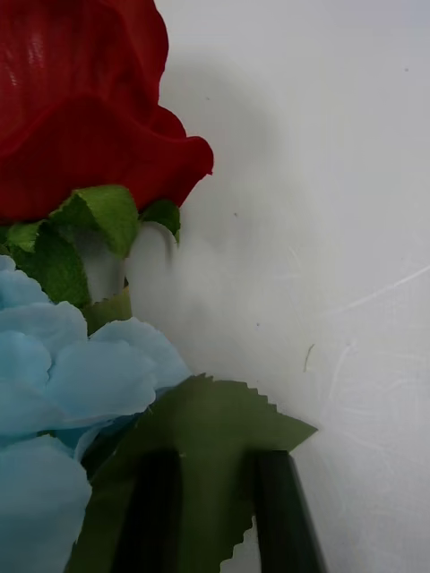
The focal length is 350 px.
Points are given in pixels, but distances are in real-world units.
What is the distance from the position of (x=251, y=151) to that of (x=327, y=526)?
0.120 meters

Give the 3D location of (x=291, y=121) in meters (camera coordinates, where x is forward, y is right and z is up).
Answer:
(0.118, 0.027, 0.056)

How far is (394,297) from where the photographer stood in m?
0.109

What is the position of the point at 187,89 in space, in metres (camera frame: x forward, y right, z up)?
(0.124, -0.008, 0.070)

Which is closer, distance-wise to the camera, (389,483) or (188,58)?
(389,483)

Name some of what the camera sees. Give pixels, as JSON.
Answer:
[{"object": "serrated green leaf", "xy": [211, 438]}]

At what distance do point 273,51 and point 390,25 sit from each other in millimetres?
39

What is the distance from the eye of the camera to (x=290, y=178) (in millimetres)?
116

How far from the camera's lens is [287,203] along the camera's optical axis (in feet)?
0.379

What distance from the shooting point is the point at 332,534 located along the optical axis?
10.4 cm

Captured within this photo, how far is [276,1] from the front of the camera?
0.405ft

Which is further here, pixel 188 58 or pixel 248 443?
pixel 188 58

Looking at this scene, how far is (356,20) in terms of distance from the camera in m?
0.119

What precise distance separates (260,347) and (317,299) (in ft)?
0.078

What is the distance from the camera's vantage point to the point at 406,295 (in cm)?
10.8

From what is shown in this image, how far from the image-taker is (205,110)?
12.2 cm

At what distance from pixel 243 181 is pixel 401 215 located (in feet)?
0.170
